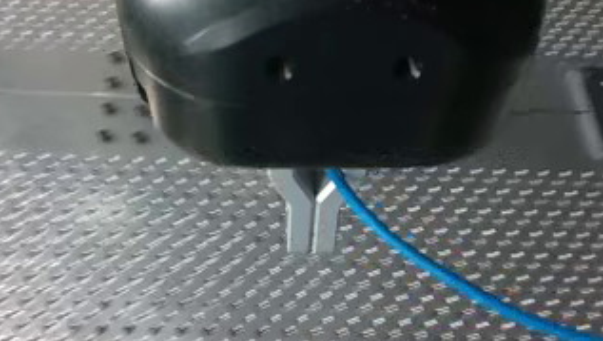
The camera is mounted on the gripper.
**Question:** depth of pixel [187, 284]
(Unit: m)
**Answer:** Approximately 0.449 meters.

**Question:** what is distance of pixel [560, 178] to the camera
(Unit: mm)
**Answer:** That's 528 millimeters.

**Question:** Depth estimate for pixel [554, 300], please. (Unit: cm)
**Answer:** Its depth is about 46.8 centimeters.

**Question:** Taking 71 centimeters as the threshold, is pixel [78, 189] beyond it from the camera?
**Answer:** no

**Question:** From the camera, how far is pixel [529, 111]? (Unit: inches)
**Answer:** About 22.2 inches.

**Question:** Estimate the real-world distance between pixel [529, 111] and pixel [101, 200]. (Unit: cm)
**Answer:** About 40.0 centimeters apart.

